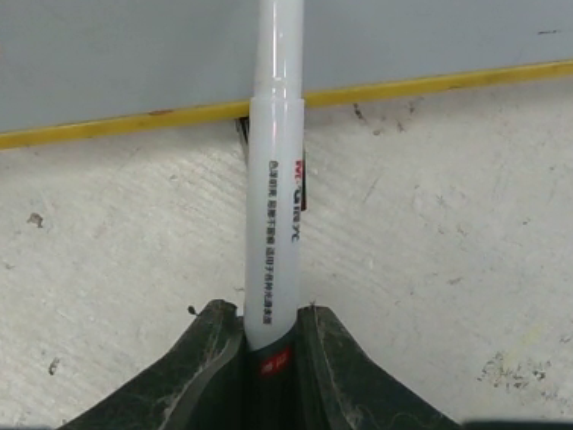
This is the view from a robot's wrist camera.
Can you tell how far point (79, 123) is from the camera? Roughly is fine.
Depth: 16 centimetres.

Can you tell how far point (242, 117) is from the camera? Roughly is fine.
Depth: 19 centimetres.

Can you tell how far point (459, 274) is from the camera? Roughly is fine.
Depth: 19 centimetres.

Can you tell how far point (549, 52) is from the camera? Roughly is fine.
Depth: 17 centimetres.

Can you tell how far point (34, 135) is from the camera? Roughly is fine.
Depth: 16 centimetres.

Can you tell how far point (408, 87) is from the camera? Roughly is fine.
Depth: 17 centimetres.

